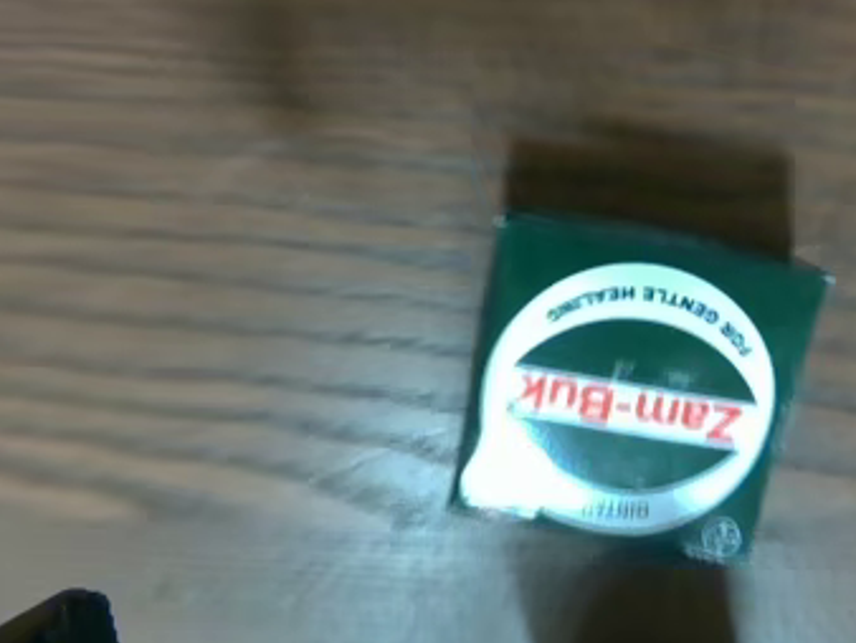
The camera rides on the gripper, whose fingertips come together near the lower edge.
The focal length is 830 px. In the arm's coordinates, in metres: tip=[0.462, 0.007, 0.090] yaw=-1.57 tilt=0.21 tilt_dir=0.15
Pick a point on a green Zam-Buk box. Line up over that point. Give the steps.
Green Zam-Buk box: at (649, 325)
Where the gripper would land: (484, 420)
Error right in the image ≈ 0.030 m
Error up in the image ≈ 0.020 m
Image right, in the arm's axes = (cos(yaw), sin(yaw)) = (cos(-1.57), sin(-1.57)) = (0.001, -1.000)
Image up, in the arm's axes = (-sin(yaw), cos(yaw)) = (1.000, 0.001)
Move = error right · image right + error up · image up = 0.030 · (0.001, -1.000) + 0.020 · (1.000, 0.001) = (0.020, -0.030) m
New position = tip + move = (0.462, 0.007) + (0.020, -0.030) = (0.482, -0.023) m
Length of the move = √(0.020² + (-0.030)²) = 0.036 m
Lined up already (within 0.02 m)? 0.036 ≥ 0.02, so no
